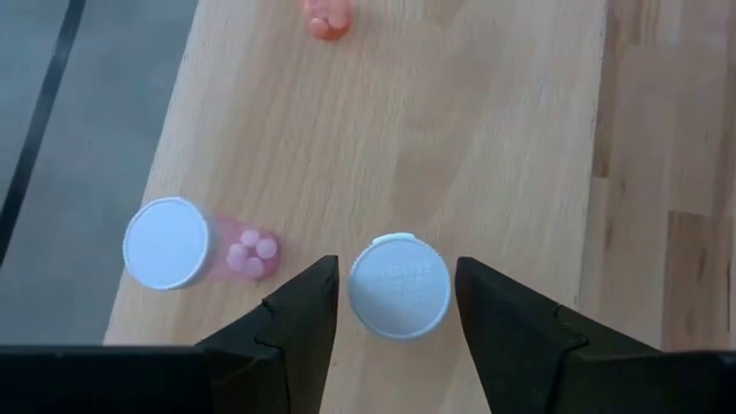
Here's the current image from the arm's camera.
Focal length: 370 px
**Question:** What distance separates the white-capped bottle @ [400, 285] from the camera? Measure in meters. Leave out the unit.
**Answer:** 0.092

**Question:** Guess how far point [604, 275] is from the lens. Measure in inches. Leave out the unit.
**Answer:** 11.0

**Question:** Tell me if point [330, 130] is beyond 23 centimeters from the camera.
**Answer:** no

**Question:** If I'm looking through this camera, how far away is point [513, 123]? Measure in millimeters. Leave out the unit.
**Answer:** 158

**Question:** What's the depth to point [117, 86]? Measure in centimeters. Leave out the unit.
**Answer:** 115.0

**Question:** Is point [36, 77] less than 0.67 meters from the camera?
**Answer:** no

